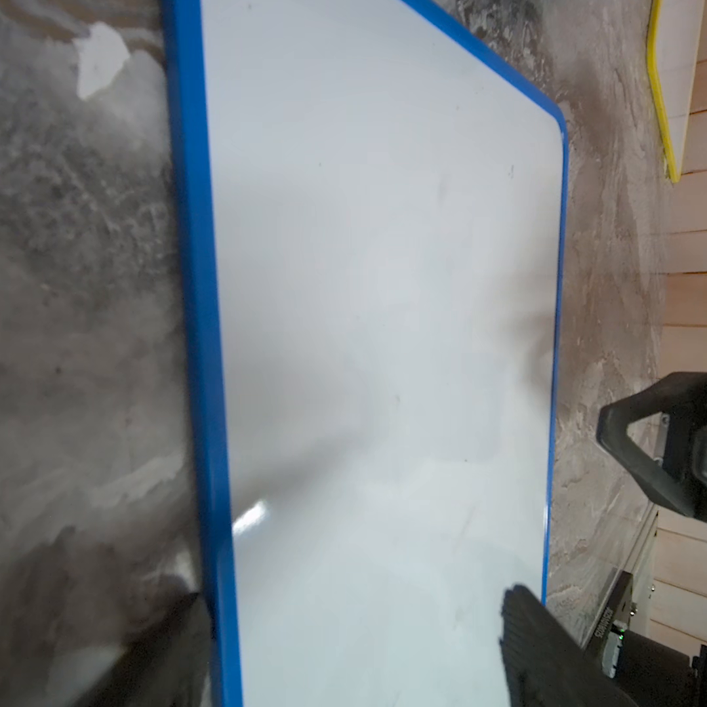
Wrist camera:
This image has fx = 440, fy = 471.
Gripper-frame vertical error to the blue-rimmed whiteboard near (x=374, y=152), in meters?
The end-effector-frame vertical offset from the gripper line to the blue-rimmed whiteboard comes out to 0.080 metres up.

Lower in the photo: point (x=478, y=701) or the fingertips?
In the photo, point (x=478, y=701) appears lower than the fingertips.

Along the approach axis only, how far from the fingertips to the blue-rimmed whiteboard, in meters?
The axial distance from the jaws to the blue-rimmed whiteboard is 0.074 metres.

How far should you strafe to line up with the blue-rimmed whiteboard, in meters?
Laterally, the blue-rimmed whiteboard lies away from the gripper tips by 0.005 metres right.

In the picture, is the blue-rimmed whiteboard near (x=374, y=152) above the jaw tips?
Yes.

